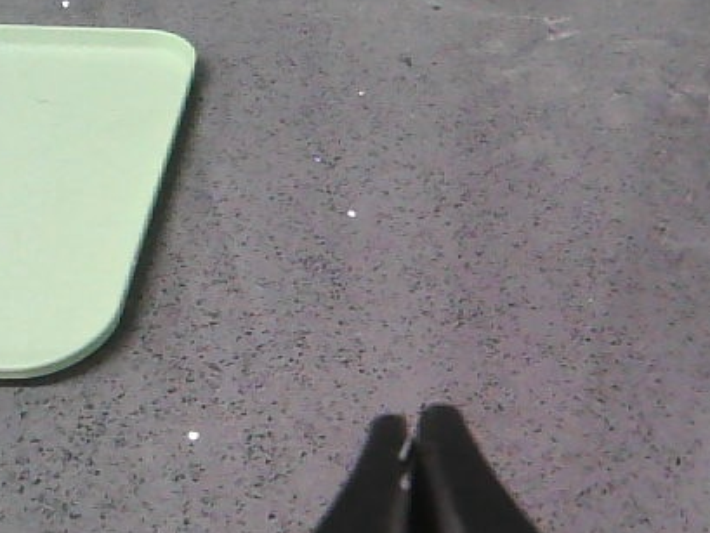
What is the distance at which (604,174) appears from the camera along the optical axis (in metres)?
0.455

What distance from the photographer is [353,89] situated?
20.27 inches

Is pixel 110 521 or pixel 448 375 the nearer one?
pixel 110 521

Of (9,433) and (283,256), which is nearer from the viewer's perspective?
(9,433)

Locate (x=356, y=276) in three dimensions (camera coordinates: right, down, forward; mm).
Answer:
(1, 5, 401)

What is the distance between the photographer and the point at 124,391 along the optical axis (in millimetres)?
355

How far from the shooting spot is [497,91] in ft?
1.688

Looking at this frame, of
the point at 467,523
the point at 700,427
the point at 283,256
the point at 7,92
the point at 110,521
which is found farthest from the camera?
the point at 7,92

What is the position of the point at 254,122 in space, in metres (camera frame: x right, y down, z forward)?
(-0.057, -0.082, 0.491)

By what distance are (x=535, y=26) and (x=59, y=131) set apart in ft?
1.018

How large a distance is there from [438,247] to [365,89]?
14.4cm

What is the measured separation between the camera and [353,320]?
0.382m

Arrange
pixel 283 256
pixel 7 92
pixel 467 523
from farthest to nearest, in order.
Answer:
pixel 7 92 → pixel 283 256 → pixel 467 523

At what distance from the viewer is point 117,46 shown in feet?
1.775

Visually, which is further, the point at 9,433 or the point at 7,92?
the point at 7,92

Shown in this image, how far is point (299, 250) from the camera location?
1.359 ft

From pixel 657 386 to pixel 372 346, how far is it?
12.1 cm

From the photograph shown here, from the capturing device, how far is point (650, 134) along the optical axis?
481 millimetres

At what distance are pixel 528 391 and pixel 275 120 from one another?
0.228 meters

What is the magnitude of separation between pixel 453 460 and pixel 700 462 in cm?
26.6

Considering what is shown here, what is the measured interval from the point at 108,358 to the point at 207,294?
0.168ft

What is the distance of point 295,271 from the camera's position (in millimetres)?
404

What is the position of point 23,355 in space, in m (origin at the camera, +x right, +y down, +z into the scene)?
(-0.136, 0.036, 0.365)
